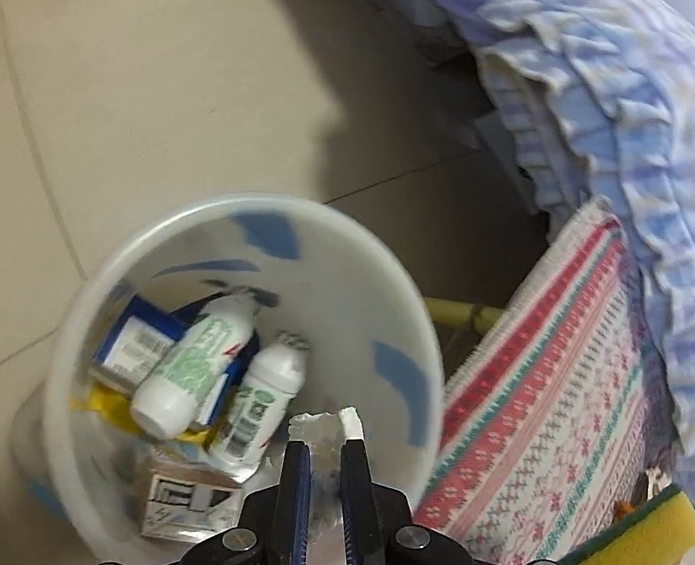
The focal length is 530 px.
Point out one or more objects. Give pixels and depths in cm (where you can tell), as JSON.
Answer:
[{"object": "white bin", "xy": [396, 292], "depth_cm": 21.9}, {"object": "sponge", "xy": [639, 545], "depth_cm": 12.9}, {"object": "crumpled white tissue", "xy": [322, 429]}]

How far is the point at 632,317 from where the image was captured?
37.3 cm

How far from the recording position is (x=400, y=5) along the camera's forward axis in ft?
2.286

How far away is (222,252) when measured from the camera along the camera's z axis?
0.237 meters

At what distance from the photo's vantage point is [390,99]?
699 millimetres

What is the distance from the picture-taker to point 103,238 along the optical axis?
417mm

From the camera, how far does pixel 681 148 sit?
31.3 cm

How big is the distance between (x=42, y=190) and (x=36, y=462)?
0.949 ft

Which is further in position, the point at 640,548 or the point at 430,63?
the point at 430,63

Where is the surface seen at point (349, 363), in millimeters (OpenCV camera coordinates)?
(1, 49, 264)

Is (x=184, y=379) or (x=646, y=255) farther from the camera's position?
(x=646, y=255)

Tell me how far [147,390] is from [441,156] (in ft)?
2.128

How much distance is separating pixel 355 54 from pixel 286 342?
1.897ft

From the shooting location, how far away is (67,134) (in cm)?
40.8

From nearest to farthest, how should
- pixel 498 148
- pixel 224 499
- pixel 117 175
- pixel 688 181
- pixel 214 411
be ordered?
1. pixel 224 499
2. pixel 214 411
3. pixel 688 181
4. pixel 117 175
5. pixel 498 148

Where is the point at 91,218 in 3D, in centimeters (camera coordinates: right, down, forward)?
(-27.1, -7.7, 41.2)

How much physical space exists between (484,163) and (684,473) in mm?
642

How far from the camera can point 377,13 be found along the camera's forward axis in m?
0.738
